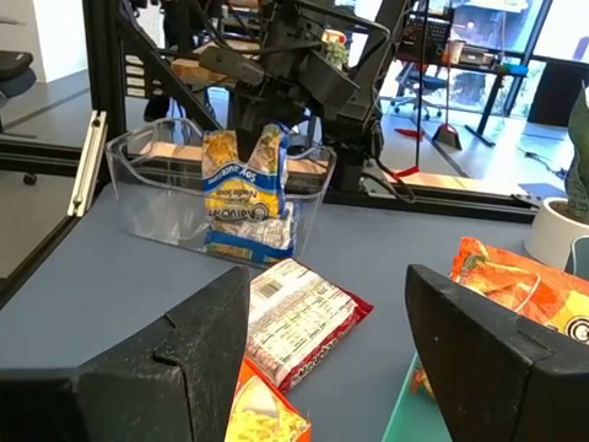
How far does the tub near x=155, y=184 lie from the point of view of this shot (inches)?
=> 17.7
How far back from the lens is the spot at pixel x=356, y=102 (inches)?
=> 22.2
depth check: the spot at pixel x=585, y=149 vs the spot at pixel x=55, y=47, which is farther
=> spot at pixel x=55, y=47
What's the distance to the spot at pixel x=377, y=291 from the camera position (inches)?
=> 18.1
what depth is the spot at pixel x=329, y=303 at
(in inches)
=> 15.1
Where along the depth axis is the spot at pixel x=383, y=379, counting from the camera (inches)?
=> 13.7
